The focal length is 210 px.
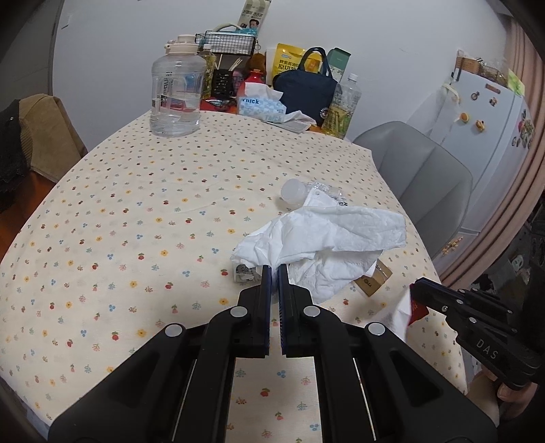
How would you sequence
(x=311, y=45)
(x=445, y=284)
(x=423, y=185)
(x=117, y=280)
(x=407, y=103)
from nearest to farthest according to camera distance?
1. (x=117, y=280)
2. (x=423, y=185)
3. (x=311, y=45)
4. (x=407, y=103)
5. (x=445, y=284)

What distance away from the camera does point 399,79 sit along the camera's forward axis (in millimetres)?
797

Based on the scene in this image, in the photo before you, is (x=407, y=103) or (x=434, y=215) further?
(x=407, y=103)

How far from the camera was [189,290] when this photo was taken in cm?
17.3

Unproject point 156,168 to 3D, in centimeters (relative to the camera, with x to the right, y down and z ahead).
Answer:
(-18.7, -8.1, 29.5)

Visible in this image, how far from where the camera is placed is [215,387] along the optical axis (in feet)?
0.132

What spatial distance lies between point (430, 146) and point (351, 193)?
1.615 ft

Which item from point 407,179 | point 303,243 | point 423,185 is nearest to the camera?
point 303,243

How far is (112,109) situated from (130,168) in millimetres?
1056

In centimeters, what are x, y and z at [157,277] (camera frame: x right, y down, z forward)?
(-10.8, 5.6, 17.2)

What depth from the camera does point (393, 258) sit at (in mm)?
270

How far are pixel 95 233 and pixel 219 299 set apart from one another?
0.168 m

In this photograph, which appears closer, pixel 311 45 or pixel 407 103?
pixel 311 45

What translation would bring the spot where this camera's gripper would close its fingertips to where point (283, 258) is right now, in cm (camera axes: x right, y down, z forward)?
(0.7, -1.1, -0.8)

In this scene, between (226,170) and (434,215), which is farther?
(434,215)

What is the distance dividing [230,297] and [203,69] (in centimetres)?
42.7

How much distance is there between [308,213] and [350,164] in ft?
1.380

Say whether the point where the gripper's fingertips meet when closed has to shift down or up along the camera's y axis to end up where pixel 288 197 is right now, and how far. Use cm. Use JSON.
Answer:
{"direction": "up", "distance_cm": 6.1}

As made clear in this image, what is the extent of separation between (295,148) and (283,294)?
1.404ft

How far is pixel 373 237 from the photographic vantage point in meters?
0.125

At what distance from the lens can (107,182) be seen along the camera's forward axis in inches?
9.63

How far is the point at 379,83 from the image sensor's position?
833mm

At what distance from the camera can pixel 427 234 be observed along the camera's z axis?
51.1cm

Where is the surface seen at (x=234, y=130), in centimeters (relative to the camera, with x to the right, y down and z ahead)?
(-9.2, -21.4, 47.5)

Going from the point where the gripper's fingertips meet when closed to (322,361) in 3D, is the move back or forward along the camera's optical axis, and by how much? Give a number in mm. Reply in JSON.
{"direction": "back", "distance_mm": 79}

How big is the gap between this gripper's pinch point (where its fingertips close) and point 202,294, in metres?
0.083

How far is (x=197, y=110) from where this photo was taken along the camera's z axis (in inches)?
15.65
